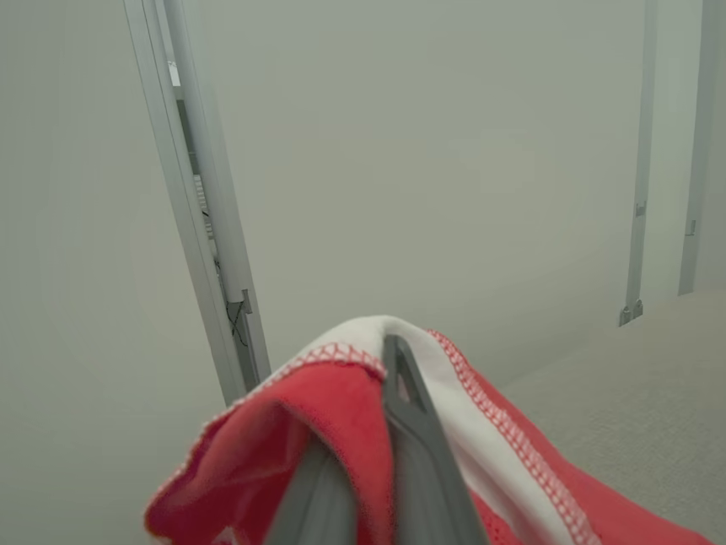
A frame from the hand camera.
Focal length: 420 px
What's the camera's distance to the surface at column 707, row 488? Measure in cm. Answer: 24.0 cm.
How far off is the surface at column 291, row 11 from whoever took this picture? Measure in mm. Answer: 517 mm.
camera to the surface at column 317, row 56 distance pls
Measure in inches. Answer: 21.4 in.
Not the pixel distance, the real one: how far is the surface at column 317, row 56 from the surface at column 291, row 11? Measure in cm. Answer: 5.4 cm.
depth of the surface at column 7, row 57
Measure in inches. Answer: 15.6 in.
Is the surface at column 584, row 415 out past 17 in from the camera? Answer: No.
